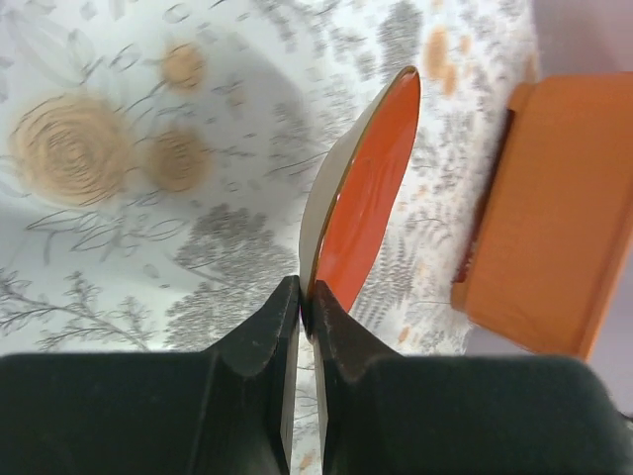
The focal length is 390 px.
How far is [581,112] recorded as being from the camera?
0.44 metres

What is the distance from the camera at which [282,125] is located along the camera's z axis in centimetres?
21.2

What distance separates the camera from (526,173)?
1.553 feet

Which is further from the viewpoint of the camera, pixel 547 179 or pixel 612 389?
pixel 612 389

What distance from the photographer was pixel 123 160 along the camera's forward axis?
0.503 ft

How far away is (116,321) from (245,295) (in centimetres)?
7.6

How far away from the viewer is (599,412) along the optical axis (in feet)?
0.10

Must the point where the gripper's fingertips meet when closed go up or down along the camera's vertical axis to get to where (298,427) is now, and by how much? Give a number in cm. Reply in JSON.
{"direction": "down", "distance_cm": 13.6}

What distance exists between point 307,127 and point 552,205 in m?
0.36

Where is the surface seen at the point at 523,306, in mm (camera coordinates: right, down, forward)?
(261, 79, 466)

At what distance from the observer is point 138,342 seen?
0.598ft

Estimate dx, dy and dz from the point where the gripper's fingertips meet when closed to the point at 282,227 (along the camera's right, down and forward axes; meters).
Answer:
(-0.015, -0.026, 0.087)

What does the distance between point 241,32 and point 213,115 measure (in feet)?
0.13

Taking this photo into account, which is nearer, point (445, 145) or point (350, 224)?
point (350, 224)

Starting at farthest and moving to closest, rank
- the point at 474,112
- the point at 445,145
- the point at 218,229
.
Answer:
1. the point at 474,112
2. the point at 445,145
3. the point at 218,229

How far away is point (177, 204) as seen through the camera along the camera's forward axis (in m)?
0.18

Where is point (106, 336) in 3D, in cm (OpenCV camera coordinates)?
(-8.9, 4.2, 16.9)

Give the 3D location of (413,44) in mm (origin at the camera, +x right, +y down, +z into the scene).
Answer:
(79, -148, 289)

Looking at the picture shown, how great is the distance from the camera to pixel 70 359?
1.34 inches

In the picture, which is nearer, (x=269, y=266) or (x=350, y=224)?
(x=350, y=224)

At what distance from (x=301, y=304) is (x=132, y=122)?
0.319 feet

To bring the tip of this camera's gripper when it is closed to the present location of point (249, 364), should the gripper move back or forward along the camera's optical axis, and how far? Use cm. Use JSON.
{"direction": "back", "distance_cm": 7.9}

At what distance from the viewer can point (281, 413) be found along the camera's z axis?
9.5cm

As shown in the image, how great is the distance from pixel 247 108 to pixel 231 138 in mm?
17

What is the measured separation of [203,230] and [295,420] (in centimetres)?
19.8

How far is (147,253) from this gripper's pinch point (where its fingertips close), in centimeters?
7.5

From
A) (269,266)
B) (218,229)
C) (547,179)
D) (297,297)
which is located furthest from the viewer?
(547,179)
